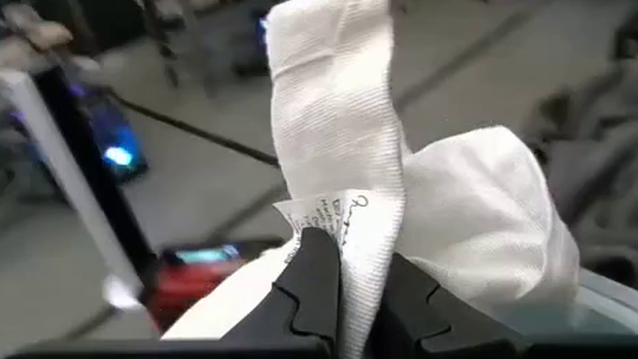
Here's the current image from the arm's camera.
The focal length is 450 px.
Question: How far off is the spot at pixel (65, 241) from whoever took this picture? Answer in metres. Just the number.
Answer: 2.14

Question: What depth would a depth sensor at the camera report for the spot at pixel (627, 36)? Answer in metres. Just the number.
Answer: 1.92

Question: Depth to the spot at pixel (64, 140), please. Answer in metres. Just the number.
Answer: 1.39

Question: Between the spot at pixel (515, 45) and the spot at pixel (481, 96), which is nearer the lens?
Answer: spot at pixel (481, 96)

